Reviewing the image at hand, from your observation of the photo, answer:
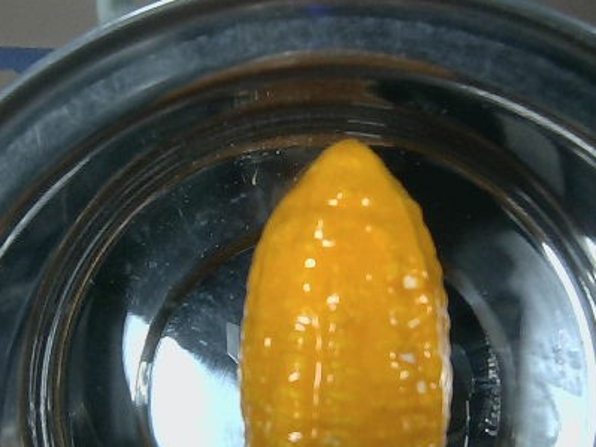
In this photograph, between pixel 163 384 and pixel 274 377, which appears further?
pixel 163 384

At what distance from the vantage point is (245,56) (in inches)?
6.28

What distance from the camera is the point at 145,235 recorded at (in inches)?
8.83

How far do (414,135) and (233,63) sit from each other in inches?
2.59

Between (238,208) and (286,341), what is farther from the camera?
(238,208)

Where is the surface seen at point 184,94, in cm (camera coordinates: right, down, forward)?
(-2.7, -3.0, 16.4)

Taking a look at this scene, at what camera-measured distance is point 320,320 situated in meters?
0.14

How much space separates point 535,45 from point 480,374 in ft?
0.43

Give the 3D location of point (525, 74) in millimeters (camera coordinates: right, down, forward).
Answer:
(51, -34, 159)

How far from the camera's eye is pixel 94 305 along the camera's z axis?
224 millimetres

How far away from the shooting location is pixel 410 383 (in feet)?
0.44

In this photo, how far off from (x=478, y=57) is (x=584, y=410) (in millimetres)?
132

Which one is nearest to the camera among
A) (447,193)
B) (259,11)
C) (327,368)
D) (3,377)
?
(327,368)

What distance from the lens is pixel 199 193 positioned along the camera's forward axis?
22.4 centimetres

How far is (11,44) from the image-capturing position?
0.928ft

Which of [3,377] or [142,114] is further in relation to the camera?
[3,377]

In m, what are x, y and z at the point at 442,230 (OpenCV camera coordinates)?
(0.049, 0.003, 0.235)

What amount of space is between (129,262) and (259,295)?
0.09m

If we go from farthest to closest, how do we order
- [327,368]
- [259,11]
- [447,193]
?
[447,193] → [259,11] → [327,368]

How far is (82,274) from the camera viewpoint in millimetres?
213

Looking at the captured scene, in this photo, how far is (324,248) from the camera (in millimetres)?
140

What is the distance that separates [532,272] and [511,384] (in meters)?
0.04

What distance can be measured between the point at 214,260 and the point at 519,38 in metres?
0.13
